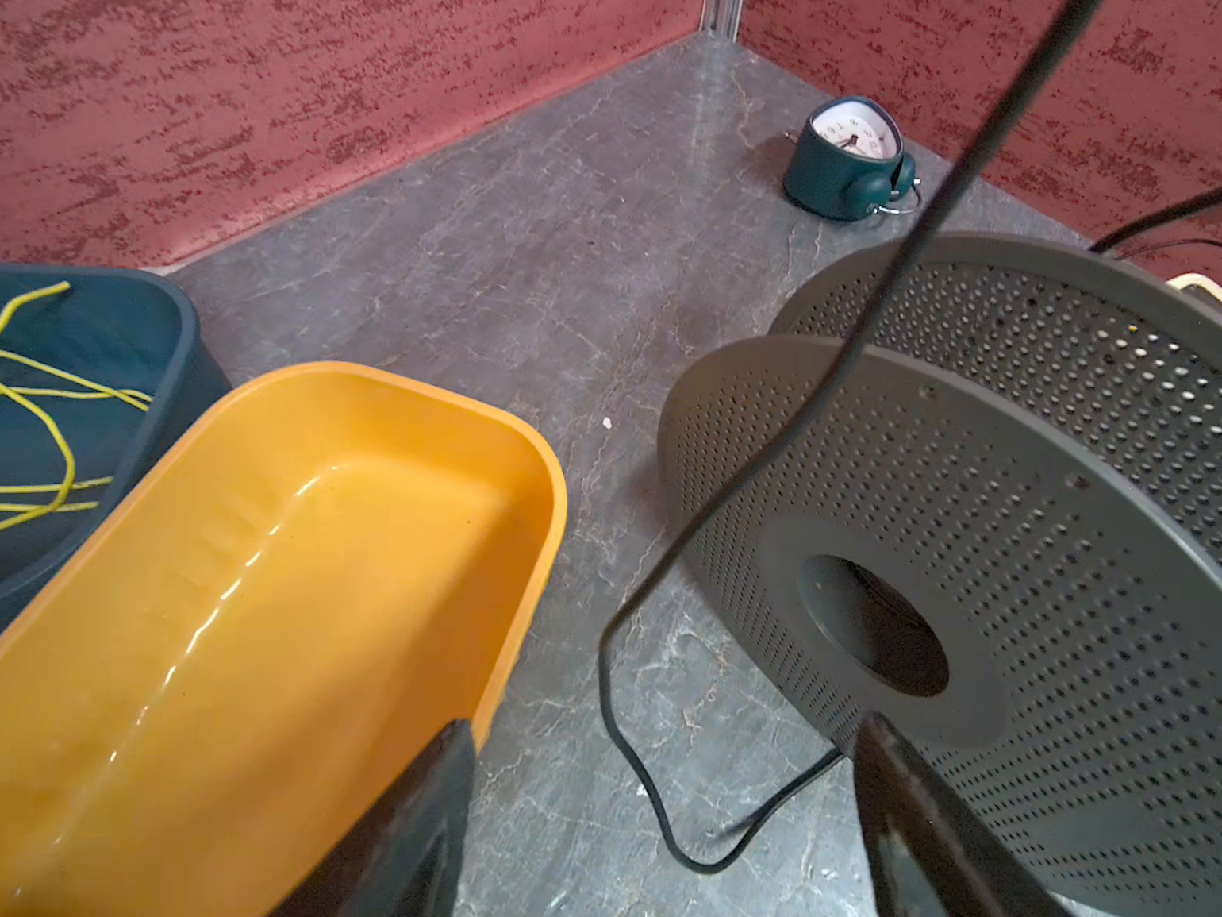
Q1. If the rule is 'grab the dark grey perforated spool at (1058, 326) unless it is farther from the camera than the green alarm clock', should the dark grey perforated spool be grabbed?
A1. yes

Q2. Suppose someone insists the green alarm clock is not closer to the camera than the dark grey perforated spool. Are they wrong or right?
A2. right

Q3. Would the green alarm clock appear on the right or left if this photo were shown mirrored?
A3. left

